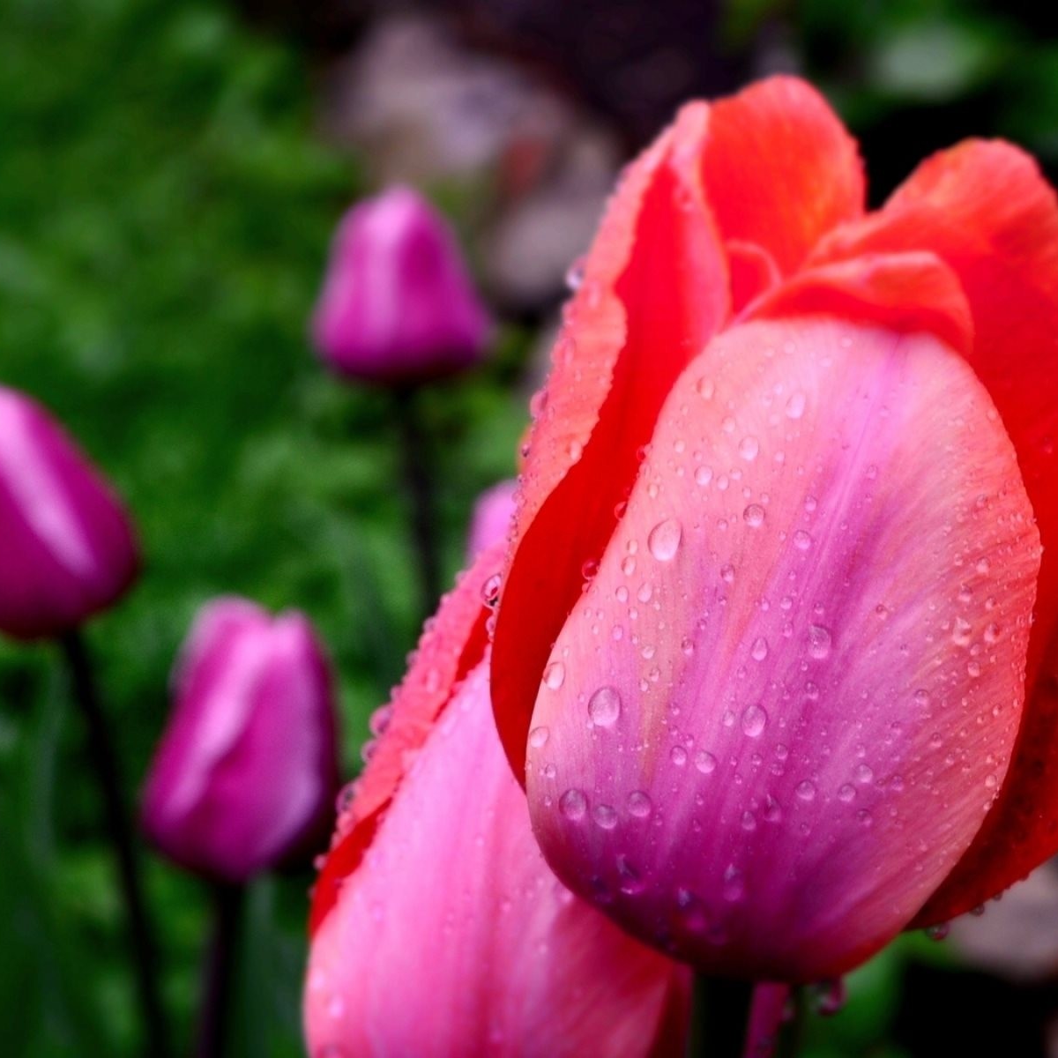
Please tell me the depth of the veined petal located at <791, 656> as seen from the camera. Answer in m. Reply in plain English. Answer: Roughly 0.248 m.
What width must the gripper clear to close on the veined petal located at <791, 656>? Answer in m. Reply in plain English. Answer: Close to 0.042 m.
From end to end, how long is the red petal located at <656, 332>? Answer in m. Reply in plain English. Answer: Somewhere around 0.071 m.
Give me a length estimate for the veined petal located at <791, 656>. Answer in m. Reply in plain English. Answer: That's around 0.063 m.
